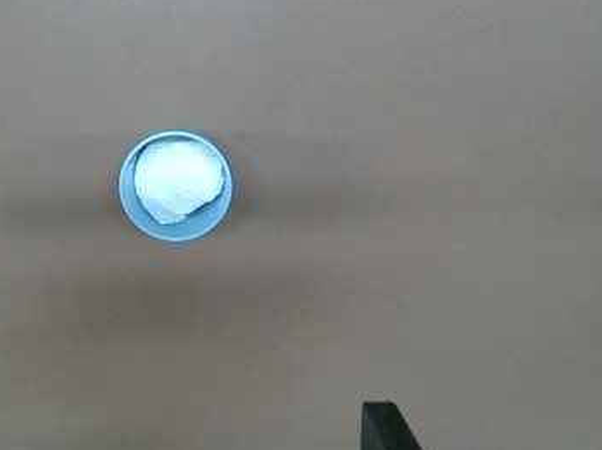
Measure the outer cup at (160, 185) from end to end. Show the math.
Real size ≈ 8.4 cm
Edges: (119, 185), (232, 185)
Size in the image = 232 - 119 = 113 px
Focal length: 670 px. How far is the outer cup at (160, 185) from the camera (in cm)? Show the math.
Depth = focal length × real size / size in the image = 670 × 8.4 / 113 = 49.8 cm
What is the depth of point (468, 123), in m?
0.57
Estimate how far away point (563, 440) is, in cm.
62.7
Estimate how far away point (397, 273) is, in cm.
59.4
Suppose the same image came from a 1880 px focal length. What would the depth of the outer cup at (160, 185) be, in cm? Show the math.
Depth = focal length × real size / size in the image = 1880 × 8.4 / 113 = 139.8 cm
